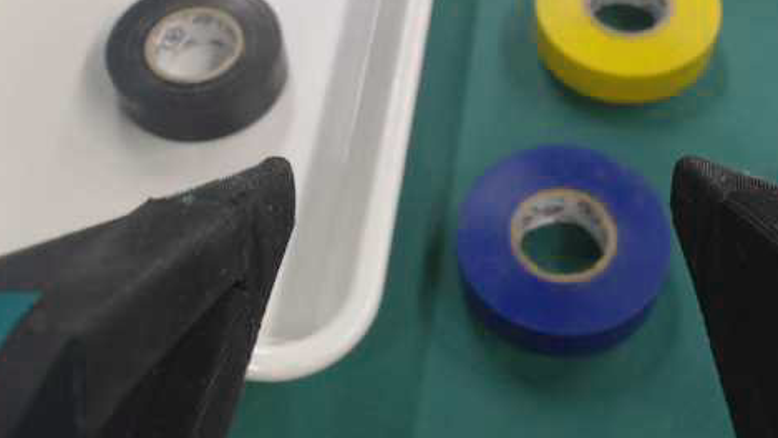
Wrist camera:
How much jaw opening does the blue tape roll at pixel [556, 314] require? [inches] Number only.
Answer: 2.9
